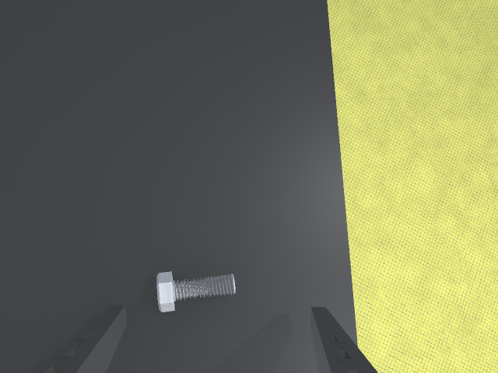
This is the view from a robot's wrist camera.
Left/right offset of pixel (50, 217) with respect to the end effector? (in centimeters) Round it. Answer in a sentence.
The side offset from the fingertips to pixel (50, 217) works out to 5 centimeters left.
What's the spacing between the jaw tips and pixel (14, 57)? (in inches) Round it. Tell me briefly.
Pixel (14, 57) sits 4 inches from the gripper's fingertips.
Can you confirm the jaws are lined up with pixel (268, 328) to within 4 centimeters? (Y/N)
Y
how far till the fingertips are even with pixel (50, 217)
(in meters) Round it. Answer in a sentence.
The fingertips would come level with pixel (50, 217) after a forward move of 0.01 meters.
